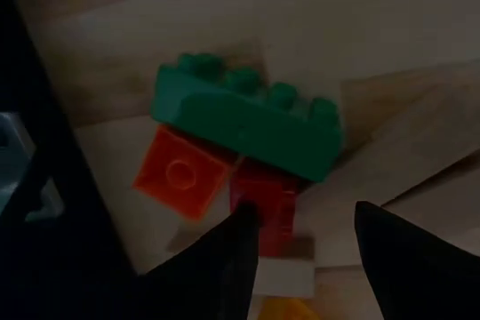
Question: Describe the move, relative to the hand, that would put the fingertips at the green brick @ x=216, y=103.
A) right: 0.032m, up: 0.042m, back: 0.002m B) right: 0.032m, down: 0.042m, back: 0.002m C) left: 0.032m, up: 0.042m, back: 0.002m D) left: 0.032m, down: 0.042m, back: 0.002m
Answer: C

